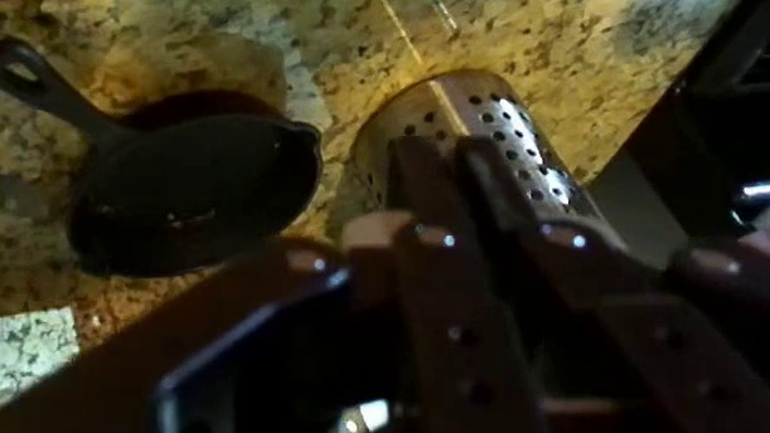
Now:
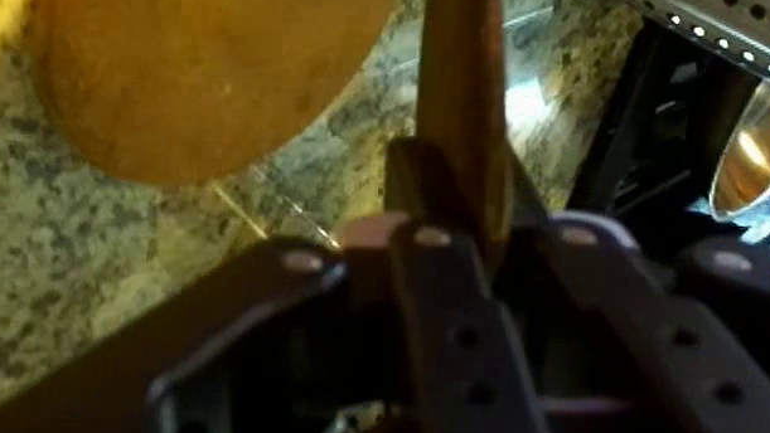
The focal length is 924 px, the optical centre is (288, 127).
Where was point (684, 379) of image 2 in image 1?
on the gripper
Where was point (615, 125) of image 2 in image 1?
out of view
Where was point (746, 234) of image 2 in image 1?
out of view
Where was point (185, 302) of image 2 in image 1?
on the gripper
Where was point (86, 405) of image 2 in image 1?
on the gripper
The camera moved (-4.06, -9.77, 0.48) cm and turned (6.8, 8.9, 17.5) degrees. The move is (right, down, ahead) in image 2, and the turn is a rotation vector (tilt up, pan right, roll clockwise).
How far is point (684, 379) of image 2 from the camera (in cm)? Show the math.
Same point in image 1: it moves with the camera, so can't triangulate
Depth by eye ≈ 9.1 cm
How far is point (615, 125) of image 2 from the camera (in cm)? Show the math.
Same point in image 1: out of view, so can't triangulate
Depth by eye ≈ 65.1 cm
